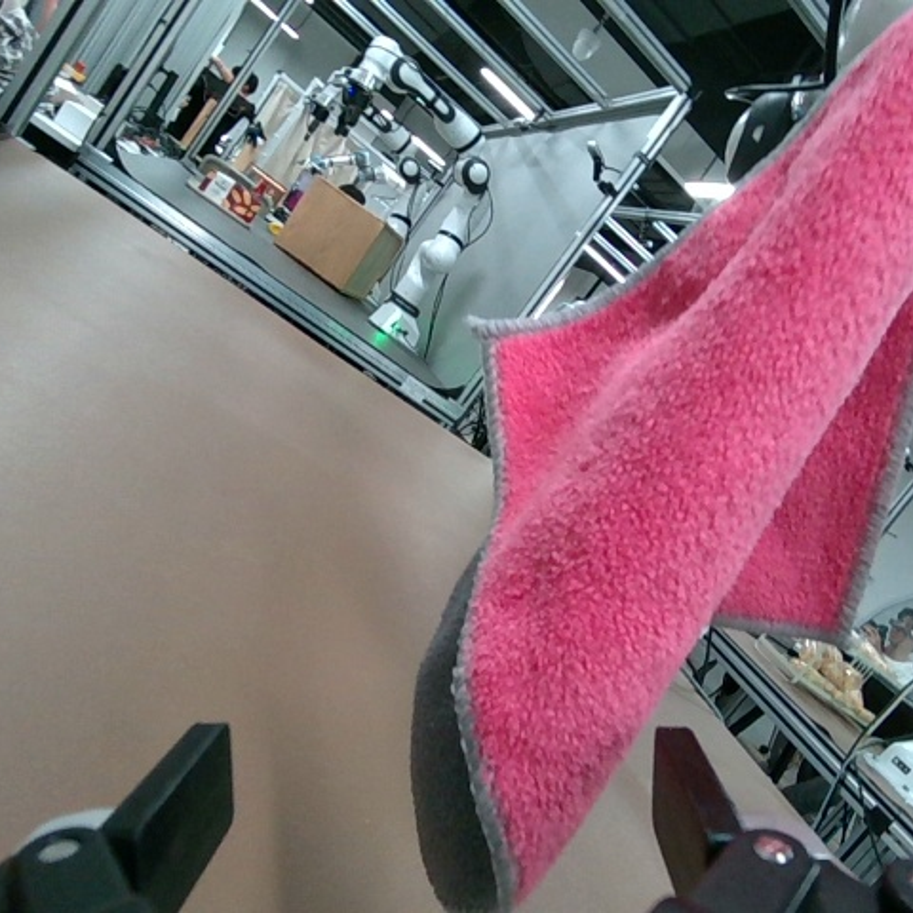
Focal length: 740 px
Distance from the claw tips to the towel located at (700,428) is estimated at nine centimetres.
